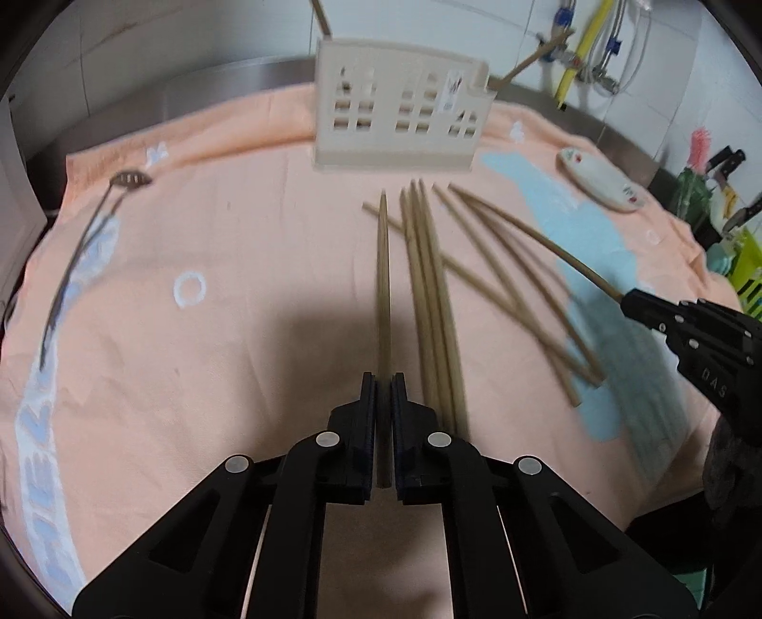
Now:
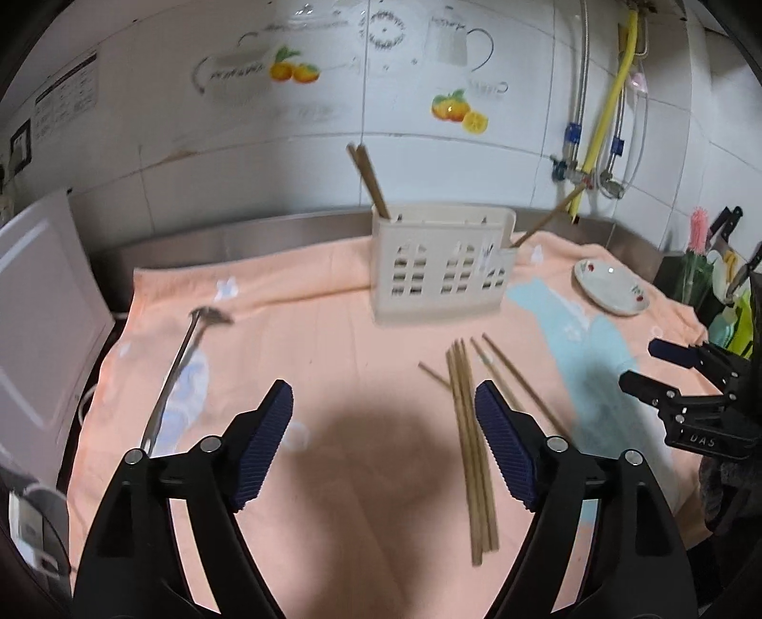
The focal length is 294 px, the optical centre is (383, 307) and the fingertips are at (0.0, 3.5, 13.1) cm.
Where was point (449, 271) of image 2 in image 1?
[406, 103]
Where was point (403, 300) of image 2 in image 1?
[348, 136]
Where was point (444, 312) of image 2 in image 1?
[400, 157]
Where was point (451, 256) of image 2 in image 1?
[407, 85]
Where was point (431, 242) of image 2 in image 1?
[382, 64]
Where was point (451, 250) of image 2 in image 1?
[408, 76]
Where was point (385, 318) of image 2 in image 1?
[326, 160]
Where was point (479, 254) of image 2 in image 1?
[443, 88]
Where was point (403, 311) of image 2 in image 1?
[349, 150]
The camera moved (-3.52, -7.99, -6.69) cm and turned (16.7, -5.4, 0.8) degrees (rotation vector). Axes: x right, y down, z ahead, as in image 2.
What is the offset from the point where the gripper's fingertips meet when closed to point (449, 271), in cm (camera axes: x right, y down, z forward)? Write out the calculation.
In image 1: (406, 103)
Lens distortion: too large to triangulate
Estimated depth ≈ 34.4 cm
Right of the camera ≈ 7.9 cm
Down from the camera ≈ -4.3 cm
From the fingertips = (right, down, depth) - fingertips = (7.9, -4.3, 34.4) - (0.0, 3.5, 13.1) = (7.9, -7.8, 21.3) cm
If I closed now, would that point be between the fingertips? no
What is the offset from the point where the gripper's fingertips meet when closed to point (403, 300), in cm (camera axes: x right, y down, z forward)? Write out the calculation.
In image 1: (348, 136)
Lens distortion: too large to triangulate
Estimated depth ≈ 36.1 cm
Right of the camera = (x - centre x) * depth / focal length = (403 - 383) * 36.1 / 294 = 2.5 cm
Down from the camera = (y - centre y) * depth / focal length = (300 - 307) * 36.1 / 294 = -0.9 cm
From the fingertips = (right, down, depth) - fingertips = (2.5, -0.9, 36.1) - (0.0, 3.5, 13.1) = (2.5, -4.4, 23.0) cm
If I closed now, would that point be between the fingertips? no
